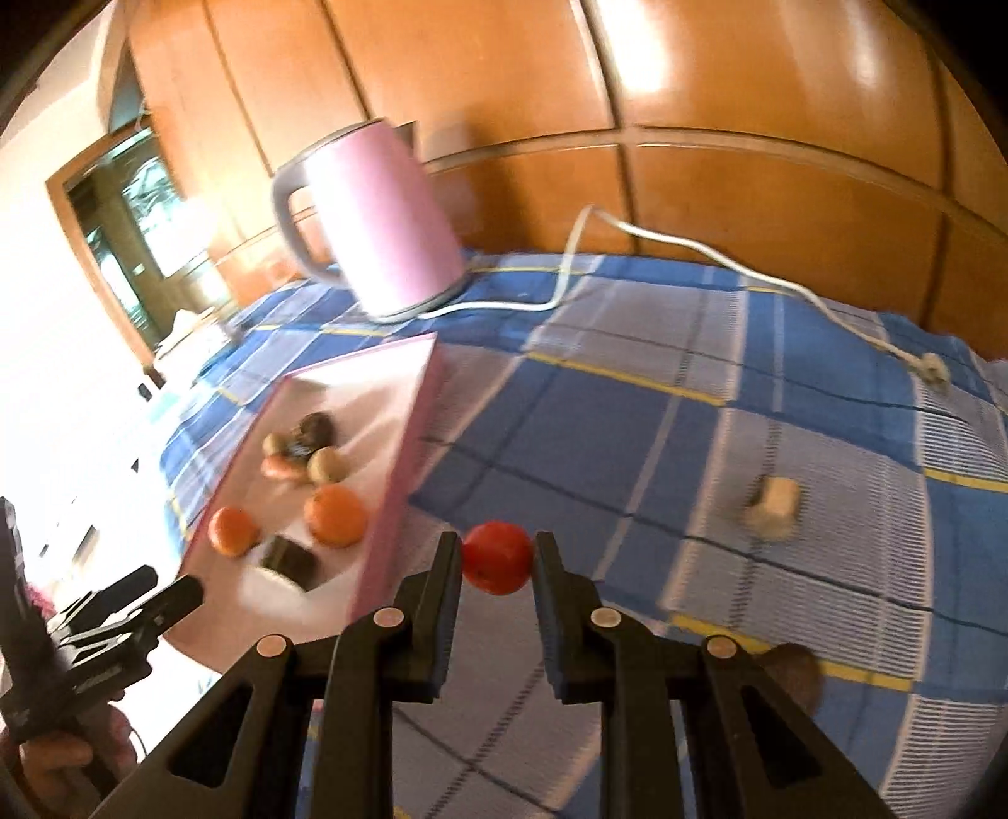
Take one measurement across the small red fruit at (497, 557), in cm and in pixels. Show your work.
Actual size ~ 2.4 cm
Edge pixels: (497, 521), (497, 594)
Size in pixels = 594 - 521 = 73 px
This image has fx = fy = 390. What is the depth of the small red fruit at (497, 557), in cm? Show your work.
Depth = focal length * actual size / size in pixels = 390 * 2.4 / 73 = 12.8 cm
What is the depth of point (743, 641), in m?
0.14
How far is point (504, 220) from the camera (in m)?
0.47
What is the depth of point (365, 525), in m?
0.22
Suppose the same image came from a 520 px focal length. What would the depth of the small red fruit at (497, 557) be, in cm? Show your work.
Depth = focal length * actual size / size in pixels = 520 * 2.4 / 73 = 17.1 cm
